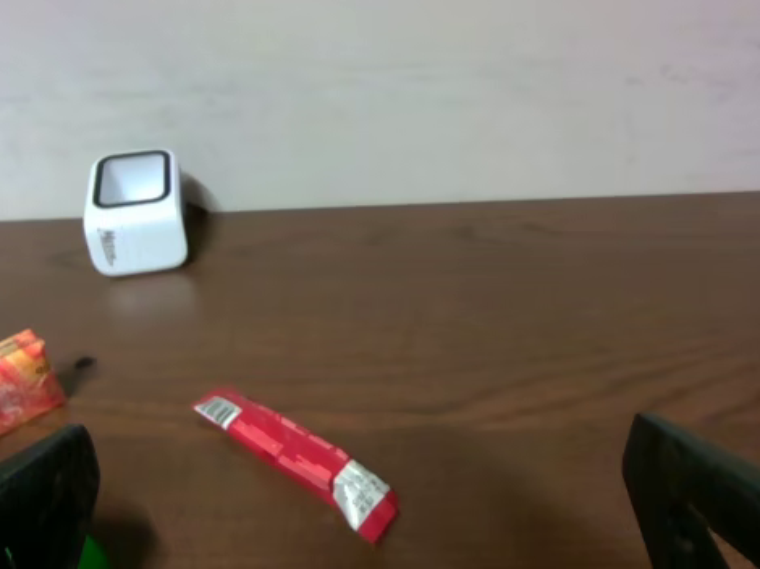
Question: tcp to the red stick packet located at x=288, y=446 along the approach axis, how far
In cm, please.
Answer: 15.1

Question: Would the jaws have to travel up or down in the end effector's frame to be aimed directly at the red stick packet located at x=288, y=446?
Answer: down

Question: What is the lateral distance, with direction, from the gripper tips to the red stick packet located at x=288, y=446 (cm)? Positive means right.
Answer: -3.5

